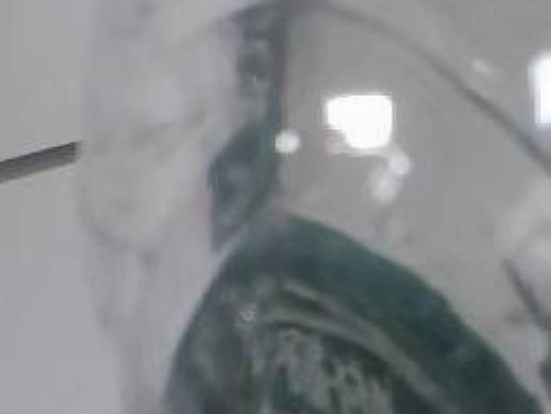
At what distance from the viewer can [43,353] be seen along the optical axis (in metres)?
0.42

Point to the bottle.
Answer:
(435, 213)

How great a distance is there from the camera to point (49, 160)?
0.41m

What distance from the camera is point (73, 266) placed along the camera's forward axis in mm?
423

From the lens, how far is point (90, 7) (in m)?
0.41

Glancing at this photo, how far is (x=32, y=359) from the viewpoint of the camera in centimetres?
42.3

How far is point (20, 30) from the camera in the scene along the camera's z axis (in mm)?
393
